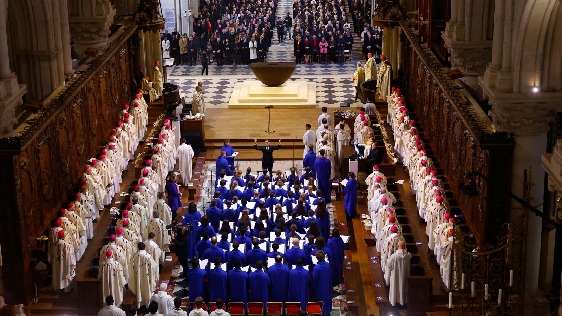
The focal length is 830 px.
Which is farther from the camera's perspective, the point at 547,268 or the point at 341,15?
the point at 341,15

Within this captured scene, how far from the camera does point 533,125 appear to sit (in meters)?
14.1

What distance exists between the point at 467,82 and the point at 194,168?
7.53 meters

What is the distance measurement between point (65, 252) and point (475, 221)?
7.64 metres

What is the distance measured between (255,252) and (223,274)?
84cm

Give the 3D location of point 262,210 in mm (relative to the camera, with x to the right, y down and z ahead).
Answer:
(-362, 1038, 16297)

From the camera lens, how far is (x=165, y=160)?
796 inches

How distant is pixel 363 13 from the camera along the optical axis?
40719 millimetres

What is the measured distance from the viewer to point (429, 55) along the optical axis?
2058 cm

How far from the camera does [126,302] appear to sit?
15.2 metres

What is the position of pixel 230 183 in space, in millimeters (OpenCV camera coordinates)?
(-1118, 561, 18531)

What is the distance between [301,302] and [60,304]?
4.37 m

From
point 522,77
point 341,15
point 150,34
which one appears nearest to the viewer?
point 522,77

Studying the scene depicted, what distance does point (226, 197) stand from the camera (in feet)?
59.1

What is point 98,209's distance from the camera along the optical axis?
708 inches

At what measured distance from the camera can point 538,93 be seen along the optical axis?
539 inches

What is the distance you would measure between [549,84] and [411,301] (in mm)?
4368

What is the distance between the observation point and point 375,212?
55.7ft

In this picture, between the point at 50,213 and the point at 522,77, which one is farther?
the point at 50,213

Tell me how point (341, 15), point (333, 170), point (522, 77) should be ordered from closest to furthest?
1. point (522, 77)
2. point (333, 170)
3. point (341, 15)

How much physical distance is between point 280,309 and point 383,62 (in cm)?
1257

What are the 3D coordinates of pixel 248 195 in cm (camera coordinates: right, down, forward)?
(-70, 79, 1775)

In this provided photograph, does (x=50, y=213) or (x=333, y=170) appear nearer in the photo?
(x=50, y=213)
